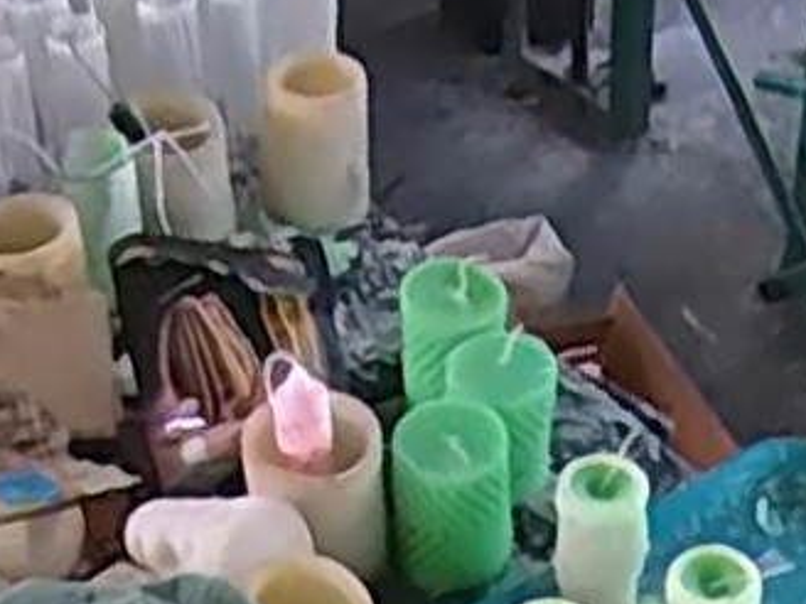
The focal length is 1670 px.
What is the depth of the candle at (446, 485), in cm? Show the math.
Opposite edges: (446, 396), (458, 593)
True span ≈ 12.1 cm
Span in pixels = sqrt((458 - 446)^2 + (593 - 396)^2) = 197 px
Distance = focal length * true span / span in pixels = 1670 * 12.1 / 197 = 102.6 cm
